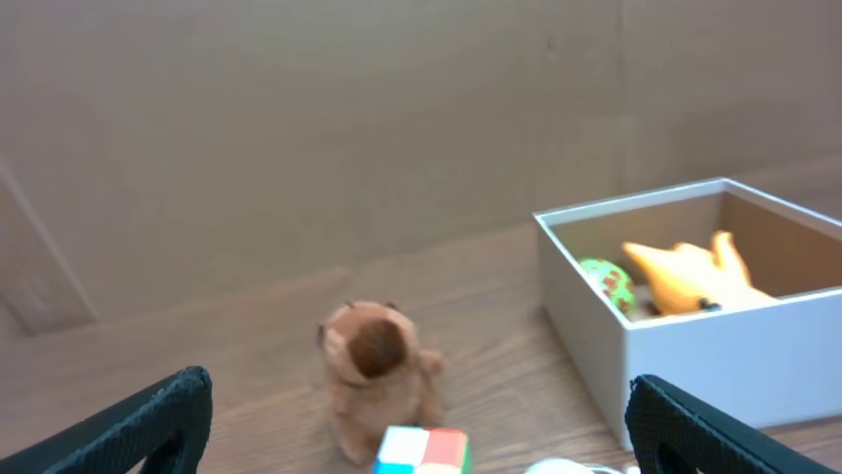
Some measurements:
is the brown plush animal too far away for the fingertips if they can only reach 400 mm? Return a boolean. false
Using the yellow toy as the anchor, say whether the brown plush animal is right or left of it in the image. left
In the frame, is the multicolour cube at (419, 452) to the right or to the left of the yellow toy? left
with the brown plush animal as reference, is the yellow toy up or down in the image up
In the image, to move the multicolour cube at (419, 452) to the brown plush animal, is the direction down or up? up
